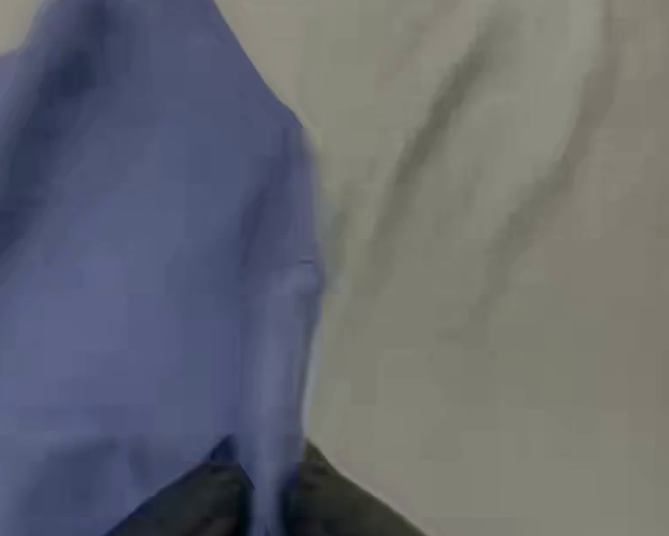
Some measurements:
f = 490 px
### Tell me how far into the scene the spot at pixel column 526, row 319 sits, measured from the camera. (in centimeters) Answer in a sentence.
The distance from the camera to the spot at pixel column 526, row 319 is 22.1cm.

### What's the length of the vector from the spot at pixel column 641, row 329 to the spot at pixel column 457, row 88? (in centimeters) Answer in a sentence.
distance from the spot at pixel column 641, row 329 to the spot at pixel column 457, row 88 is roughly 15.8cm

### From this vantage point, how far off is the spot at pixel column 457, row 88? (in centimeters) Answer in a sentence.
From where the picture was taken, the spot at pixel column 457, row 88 is about 24.4cm away.

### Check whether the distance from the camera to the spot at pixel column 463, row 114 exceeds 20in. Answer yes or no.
no

